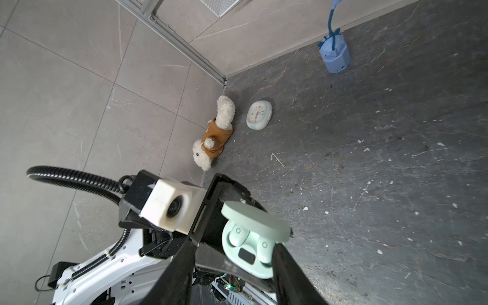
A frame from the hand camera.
[request] How much up-down offset separates the mint-green plastic charging case seen at x=229, y=253 from the TCP's approach line in the tool frame? (Unit: cm)
[reply] down: 6.0 cm
[request] How far do I need to slide sideways to line up with the mint-green plastic charging case seen at x=229, y=253? (Unit: cm)
[reply] left: 0.2 cm
